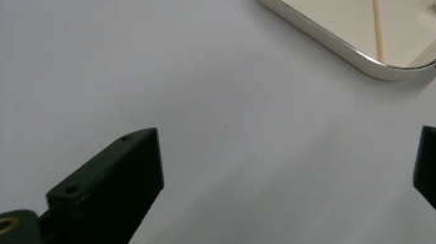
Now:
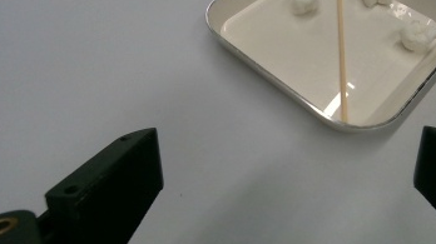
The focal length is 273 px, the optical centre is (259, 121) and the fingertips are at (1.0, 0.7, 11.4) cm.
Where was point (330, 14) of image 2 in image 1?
out of view
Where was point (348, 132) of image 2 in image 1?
[384, 78]
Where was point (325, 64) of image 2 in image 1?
[360, 21]
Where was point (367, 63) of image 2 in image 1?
[401, 22]
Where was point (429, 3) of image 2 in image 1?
out of view
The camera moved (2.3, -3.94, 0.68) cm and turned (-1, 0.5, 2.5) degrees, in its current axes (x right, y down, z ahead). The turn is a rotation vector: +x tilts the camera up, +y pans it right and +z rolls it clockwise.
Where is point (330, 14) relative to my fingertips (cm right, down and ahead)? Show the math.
Match in image 1: out of view, so can't triangulate
Depth ~ 21.7 cm
Right of the camera = (x - centre x) * depth / focal length = (330 - 259) * 21.7 / 273 = 5.6 cm
Down from the camera = (y - centre y) * depth / focal length = (14 - 121) * 21.7 / 273 = -8.5 cm
From the fingertips = (right, down, depth) - fingertips = (5.6, -8.5, 21.7) - (1.0, 0.7, 11.4) = (4.6, -9.2, 10.3) cm
Is that point where the fingertips would close? no
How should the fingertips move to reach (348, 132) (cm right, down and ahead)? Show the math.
Match in image 1: (384, 78)
Lens distortion: small
With the camera's turn undone = (384, 78) rotated by (1, -0.5, -2.5) degrees = (379, 68)
Parallax in y = 68 - 132 = -64 px
Pixels from centre = 68 - 121 = -53 px
Depth = (focal length * move down - pixels from centre * move ahead) / parallax = (273 * (-3.94) - (-53) * 0.68) / (-64) = (-1075.62 - (-36.04)) / (-64) = -1039.58 / (-64) = 16.2 cm
Right of the camera = (x - centre x) * depth / focal length = (348 - 259) * 16.2 / 273 = 5.3 cm
Down from the camera = (y - centre y) * depth / focal length = (132 - 121) * 16.2 / 273 = 0.7 cm
From the fingertips = (right, down, depth) - fingertips = (5.3, 0.7, 16.2) - (1.0, 0.7, 11.4) = (4.3, 0.0, 4.8) cm
Is that point where the fingertips would close? no
